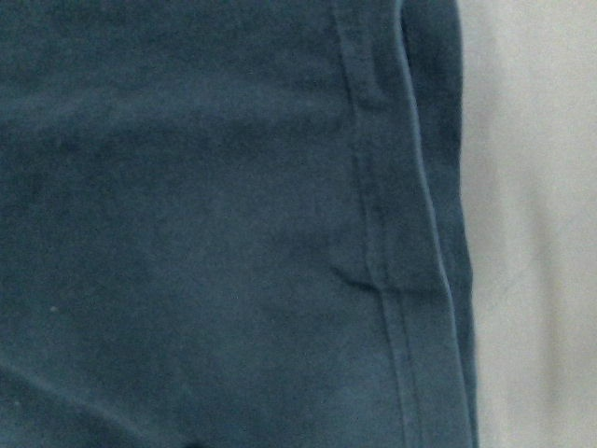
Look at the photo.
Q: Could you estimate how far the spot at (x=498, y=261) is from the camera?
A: The image puts the spot at (x=498, y=261) at a depth of 14.5 cm.
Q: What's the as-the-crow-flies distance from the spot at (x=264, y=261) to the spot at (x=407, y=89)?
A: distance from the spot at (x=264, y=261) to the spot at (x=407, y=89) is roughly 6.9 cm
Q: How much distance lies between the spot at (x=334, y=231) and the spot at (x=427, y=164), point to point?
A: The 3D distance between the spot at (x=334, y=231) and the spot at (x=427, y=164) comes to 3.7 cm.
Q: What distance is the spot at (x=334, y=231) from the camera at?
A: The z-distance from the camera to the spot at (x=334, y=231) is 13.7 cm.
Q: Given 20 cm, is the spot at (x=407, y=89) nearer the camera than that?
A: Yep.
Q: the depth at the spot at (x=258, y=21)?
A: The distance from the camera to the spot at (x=258, y=21) is 13.0 cm.
